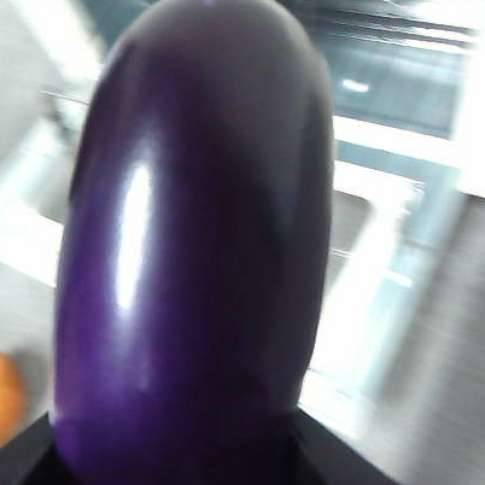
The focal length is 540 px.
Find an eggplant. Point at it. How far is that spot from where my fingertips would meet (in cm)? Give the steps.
Where the fingertips would meet: at (175, 412), depth ≈ 12.3 cm
Eggplant: at (192, 258), depth ≈ 7.6 cm
Ahead = object depth − fingertip depth = 7.6 − 12.3 = -4.7 cm
Right of the fingertips ≈ 0.2 cm
Down from the fingertips ≈ -3.3 cm
Distance = √(ahead² + right² + down²) = √((-4.7)² + 0.2² + (-3.3)²) = 5.7 cm
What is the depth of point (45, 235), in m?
0.431
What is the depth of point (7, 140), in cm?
49.5
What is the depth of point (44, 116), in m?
0.493
